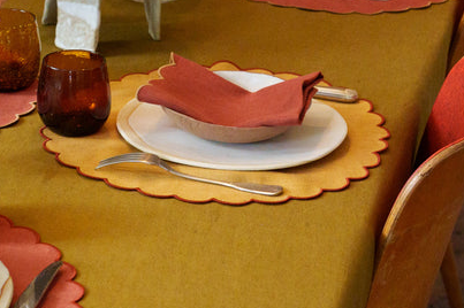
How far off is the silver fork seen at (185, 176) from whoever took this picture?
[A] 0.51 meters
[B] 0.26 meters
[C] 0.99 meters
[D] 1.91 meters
[D] 1.91 meters
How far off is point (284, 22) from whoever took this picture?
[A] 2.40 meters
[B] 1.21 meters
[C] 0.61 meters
[A] 2.40 meters
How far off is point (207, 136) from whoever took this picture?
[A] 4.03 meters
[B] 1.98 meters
[B] 1.98 meters
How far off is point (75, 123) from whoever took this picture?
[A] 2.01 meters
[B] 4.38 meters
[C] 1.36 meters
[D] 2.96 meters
[A] 2.01 meters
